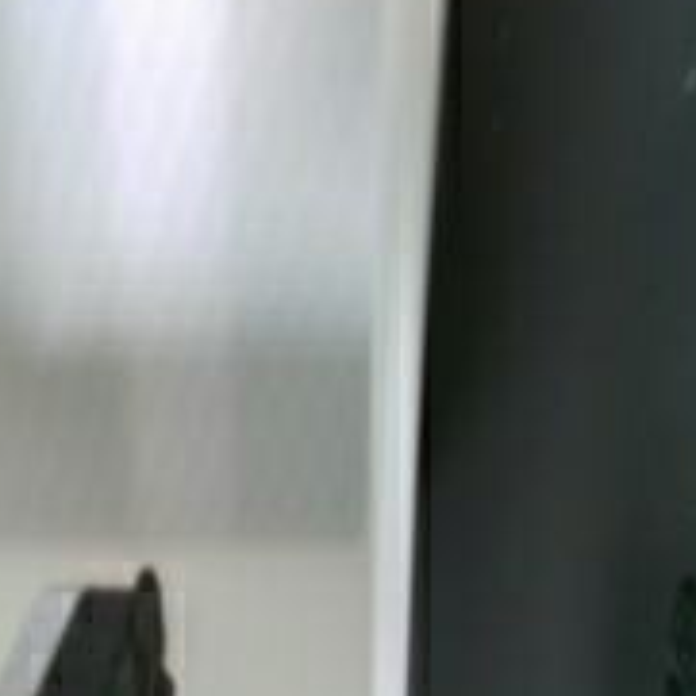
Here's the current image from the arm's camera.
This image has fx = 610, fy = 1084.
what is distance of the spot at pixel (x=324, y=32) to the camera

~11.6 cm

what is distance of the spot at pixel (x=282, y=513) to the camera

~13.8 cm

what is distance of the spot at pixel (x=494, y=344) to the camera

~13.0 cm

